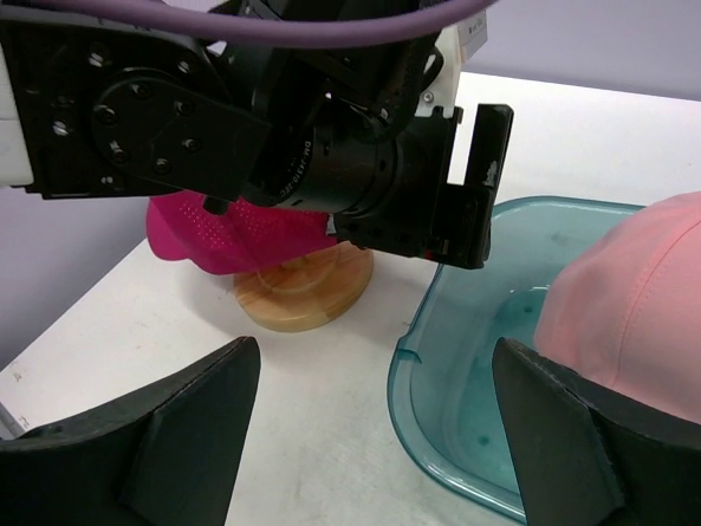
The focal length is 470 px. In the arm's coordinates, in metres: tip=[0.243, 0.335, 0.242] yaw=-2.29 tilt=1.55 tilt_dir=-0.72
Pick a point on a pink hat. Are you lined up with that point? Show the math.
Pink hat: at (650, 316)
Where the gripper would land if lowered vertically: (441, 480)
Gap right in the image ≈ 0.129 m
Gap up in the image ≈ 0.065 m
Image right, in the arm's axes = (cos(yaw), sin(yaw)) = (cos(-2.29), sin(-2.29)) = (-0.659, -0.752)
Image up, in the arm's axes = (-sin(yaw), cos(yaw)) = (0.752, -0.659)
Move = gap right * image right + gap up * image up = 0.129 * (-0.659, -0.752) + 0.065 * (0.752, -0.659) = (-0.036, -0.140) m
New position = tip + move = (0.243, 0.335) + (-0.036, -0.140) = (0.207, 0.195) m
Length of the move = sqrt((-0.036)^2 + (-0.140)^2) = 0.145 m
Lined up (within 0.02 m)? 0.145 >= 0.02, so no
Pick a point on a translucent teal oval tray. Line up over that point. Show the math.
Translucent teal oval tray: at (442, 401)
Where the gripper would land if lowered vertically: (441, 480)
Gap right in the image ≈ -0.002 m
Gap up in the image ≈ 0.081 m
Image right, in the arm's axes = (cos(yaw), sin(yaw)) = (cos(-2.29), sin(-2.29)) = (-0.659, -0.752)
Image up, in the arm's axes = (-sin(yaw), cos(yaw)) = (0.752, -0.659)
Move = gap right * image right + gap up * image up = -0.002 * (-0.659, -0.752) + 0.081 * (0.752, -0.659) = (0.062, -0.052) m
New position = tip + move = (0.243, 0.335) + (0.062, -0.052) = (0.305, 0.283) m
Length of the move = sqrt(0.062^2 + (-0.052)^2) = 0.081 m
Lined up to begin with (within 0.02 m)? 0.081 >= 0.02, so no
